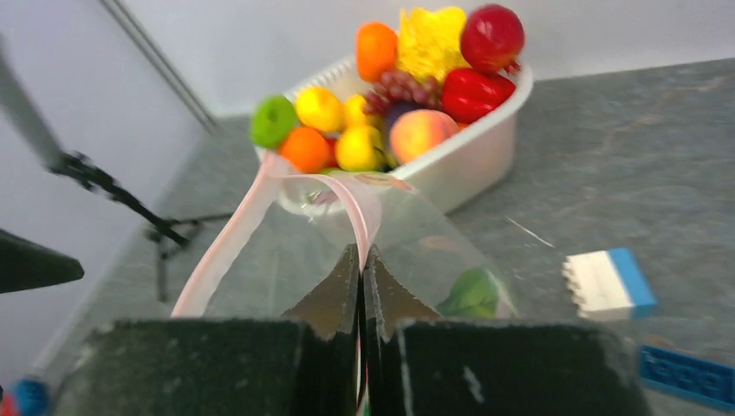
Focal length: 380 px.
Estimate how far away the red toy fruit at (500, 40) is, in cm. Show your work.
Real size ≈ 6.9 cm
Opposite edges: (462, 32), (522, 46)
Apparent size = √((522 − 462)² + (46 − 32)²) = 62 px
Distance from the camera = focal length × real size / apparent size = 380 × 6.9 / 62 = 42.3 cm
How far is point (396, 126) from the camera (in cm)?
44.2
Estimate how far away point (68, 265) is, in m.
0.23
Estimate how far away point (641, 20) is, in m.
0.54
